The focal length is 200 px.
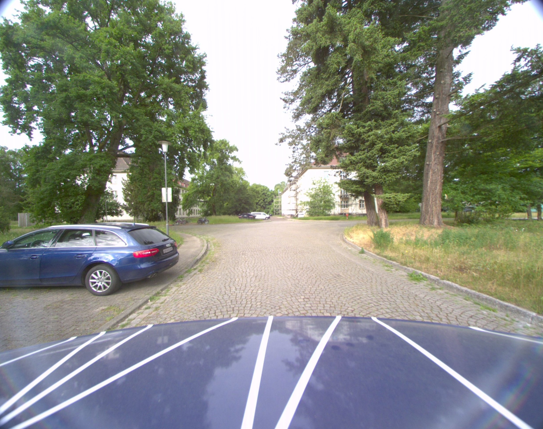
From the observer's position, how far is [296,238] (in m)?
13.1

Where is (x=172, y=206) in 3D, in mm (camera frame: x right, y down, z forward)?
(-18792, -1456, 38198)

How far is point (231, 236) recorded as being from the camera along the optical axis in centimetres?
1537

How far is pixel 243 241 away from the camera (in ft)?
39.2

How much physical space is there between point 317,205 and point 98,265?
3837cm

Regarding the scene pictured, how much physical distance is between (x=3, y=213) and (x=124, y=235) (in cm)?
2610

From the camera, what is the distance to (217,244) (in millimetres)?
11748

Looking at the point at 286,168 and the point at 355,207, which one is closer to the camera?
the point at 286,168

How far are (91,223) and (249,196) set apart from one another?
164ft

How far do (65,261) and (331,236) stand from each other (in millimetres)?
13081

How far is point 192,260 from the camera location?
7.51m

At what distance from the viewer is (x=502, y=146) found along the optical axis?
1104 cm

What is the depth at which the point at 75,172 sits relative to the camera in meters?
15.3

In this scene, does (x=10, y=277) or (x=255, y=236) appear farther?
(x=255, y=236)

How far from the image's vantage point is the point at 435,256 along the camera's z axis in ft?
18.5

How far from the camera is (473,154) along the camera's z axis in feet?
41.2

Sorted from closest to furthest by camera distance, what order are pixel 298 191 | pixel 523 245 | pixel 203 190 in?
pixel 523 245
pixel 203 190
pixel 298 191

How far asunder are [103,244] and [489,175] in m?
16.9

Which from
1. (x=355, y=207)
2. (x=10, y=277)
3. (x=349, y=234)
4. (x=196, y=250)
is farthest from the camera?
(x=355, y=207)

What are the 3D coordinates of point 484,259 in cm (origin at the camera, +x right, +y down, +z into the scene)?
(529, 113, 498)

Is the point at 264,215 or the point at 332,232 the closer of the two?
the point at 332,232

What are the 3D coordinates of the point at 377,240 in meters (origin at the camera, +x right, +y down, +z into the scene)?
(4.01, 0.99, 7.62)

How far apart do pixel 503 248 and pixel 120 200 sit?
56.8 metres
